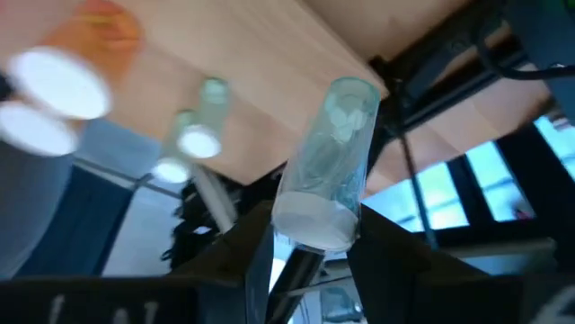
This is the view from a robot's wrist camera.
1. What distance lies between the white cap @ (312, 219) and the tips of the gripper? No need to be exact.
2 centimetres
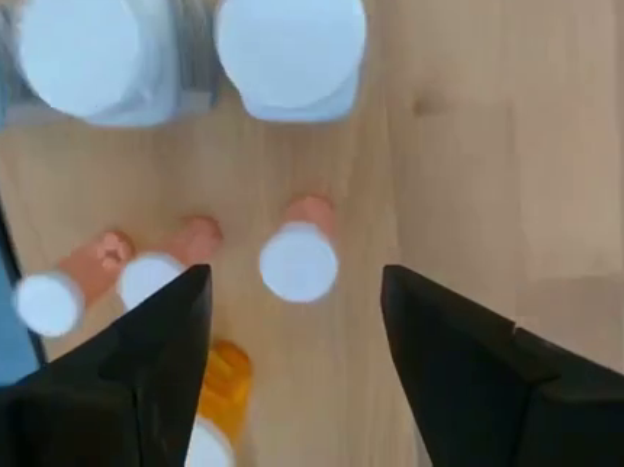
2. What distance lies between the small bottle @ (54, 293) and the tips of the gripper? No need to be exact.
12 centimetres
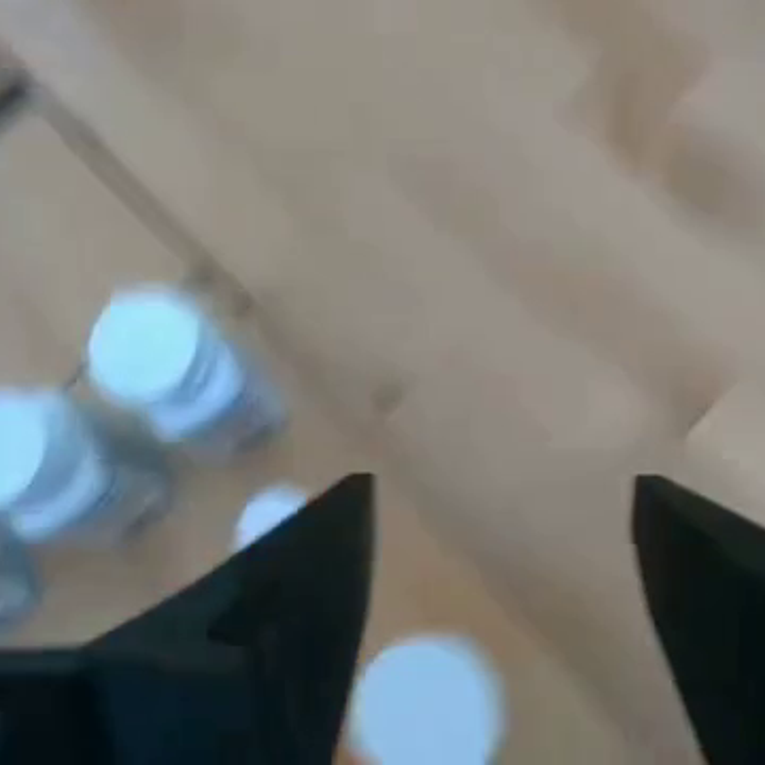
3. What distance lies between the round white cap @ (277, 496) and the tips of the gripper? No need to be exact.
15 centimetres
